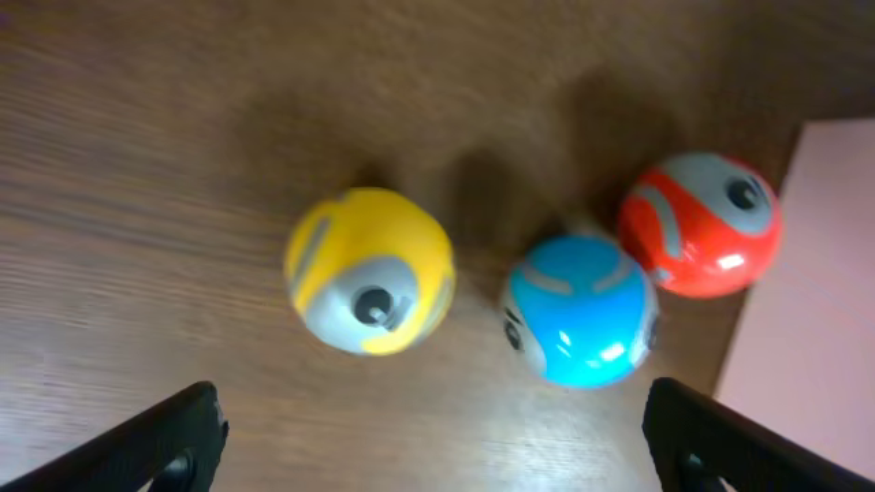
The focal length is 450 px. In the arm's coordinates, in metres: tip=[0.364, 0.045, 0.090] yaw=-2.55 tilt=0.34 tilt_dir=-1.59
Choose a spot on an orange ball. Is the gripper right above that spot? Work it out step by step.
Orange ball: pixel (700, 211)
Where the gripper would land: (407, 331)
Error right in the picture ≈ 0.109 m
Error up in the picture ≈ 0.034 m
Picture right, in the arm's axes = (cos(yaw), sin(yaw)) = (cos(-2.55), sin(-2.55)) = (-0.830, -0.558)
Picture up, in the arm's axes = (-sin(yaw), cos(yaw)) = (0.558, -0.830)
Move = error right * picture right + error up * picture up = 0.109 * (-0.830, -0.558) + 0.034 * (0.558, -0.830) = (-0.071, -0.089) m
Target = tip + move = (0.364, 0.045) + (-0.071, -0.089) = (0.293, -0.044) m
Length of the move = sqrt((-0.071)^2 + (-0.089)^2) = 0.114 m
Lined up (within 0.02 m)? 0.114 >= 0.02, so no
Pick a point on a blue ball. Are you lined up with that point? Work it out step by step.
Blue ball: pixel (581, 308)
Where the gripper would land: (407, 331)
Error right in the picture ≈ 0.062 m
Error up in the picture ≈ 0.002 m
Picture right, in the arm's axes = (cos(yaw), sin(yaw)) = (cos(-2.55), sin(-2.55)) = (-0.830, -0.558)
Picture up, in the arm's axes = (-sin(yaw), cos(yaw)) = (0.558, -0.830)
Move = error right * picture right + error up * picture up = 0.062 * (-0.830, -0.558) + 0.002 * (0.558, -0.830) = (-0.050, -0.036) m
Target = tip + move = (0.364, 0.045) + (-0.050, -0.036) = (0.314, 0.009) m
Length of the move = sqrt((-0.050)^2 + (-0.036)^2) = 0.062 m
Lined up (within 0.02 m)? 0.062 >= 0.02, so no
